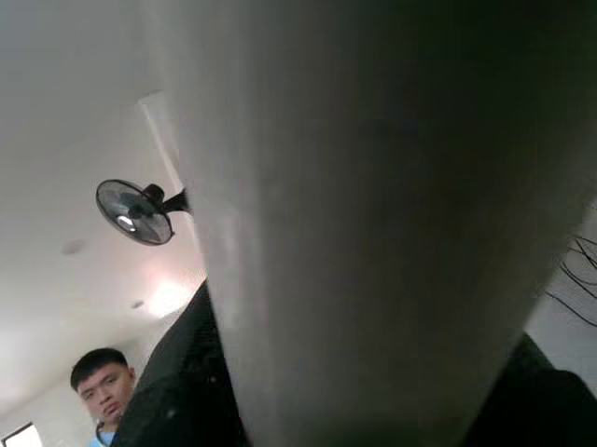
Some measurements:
Operator: Is the tube at pixel [372, 233] nearer to the camera than pixel [195, 297], or the other way round?
1. pixel [195, 297] 2. the tube at pixel [372, 233]
Robot: 2
Operator: Find the distance between pixel [338, 29] and the camera.
1. 5.7 centimetres 2. 2.9 centimetres 3. 2.0 centimetres 4. 4.0 centimetres
Robot: 4
Operator: depth from camera for pixel [234, 95]
1. 9.4 centimetres 2. 4.7 centimetres
Robot: 2
Operator: Depth reading at pixel [465, 199]?
1. 2.2 centimetres 2. 1.0 centimetres 3. 0.5 centimetres 4. 4.7 centimetres
Robot: 4
